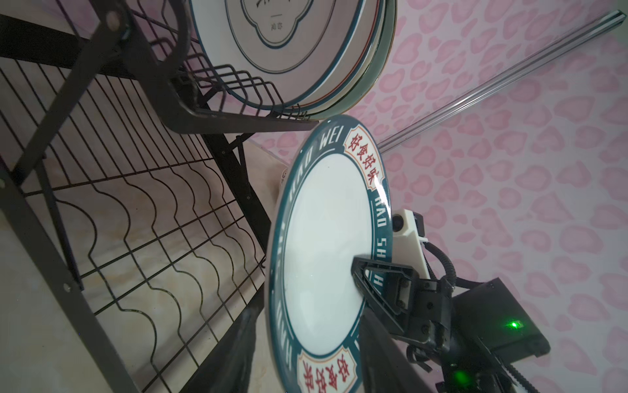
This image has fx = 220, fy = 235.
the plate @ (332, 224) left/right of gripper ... Right.
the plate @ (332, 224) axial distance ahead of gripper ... 3.5 inches.
